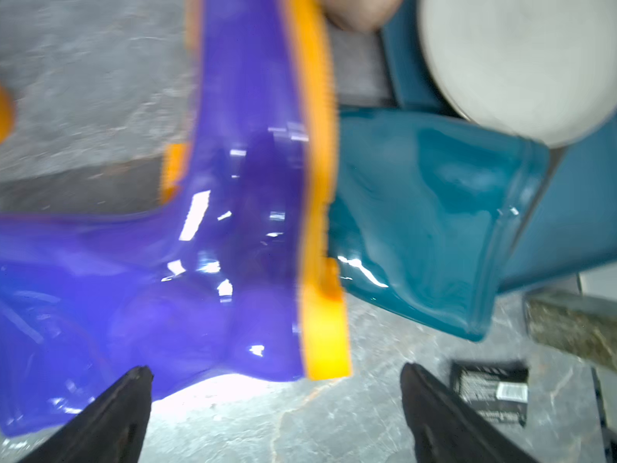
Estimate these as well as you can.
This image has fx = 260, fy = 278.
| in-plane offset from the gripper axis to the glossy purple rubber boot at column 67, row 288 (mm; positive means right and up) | (-143, -23) |
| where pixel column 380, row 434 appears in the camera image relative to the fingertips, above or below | below |
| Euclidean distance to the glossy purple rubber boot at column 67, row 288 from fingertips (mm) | 164 |
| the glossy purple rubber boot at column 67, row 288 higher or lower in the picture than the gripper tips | higher |
